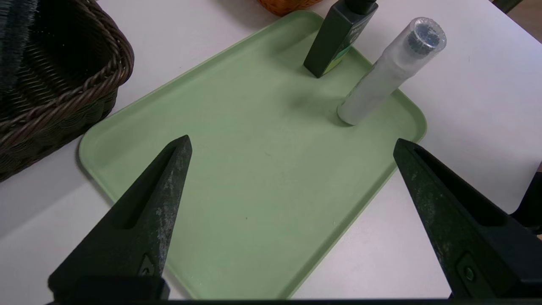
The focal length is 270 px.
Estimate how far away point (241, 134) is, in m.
0.33
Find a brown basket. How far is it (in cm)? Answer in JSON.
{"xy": [78, 58], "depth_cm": 30.5}
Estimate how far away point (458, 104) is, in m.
0.44
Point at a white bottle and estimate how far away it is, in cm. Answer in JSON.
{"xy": [418, 43], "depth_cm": 23.9}
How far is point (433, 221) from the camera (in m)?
0.10
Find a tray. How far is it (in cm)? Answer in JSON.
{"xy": [290, 170], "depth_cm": 32.9}
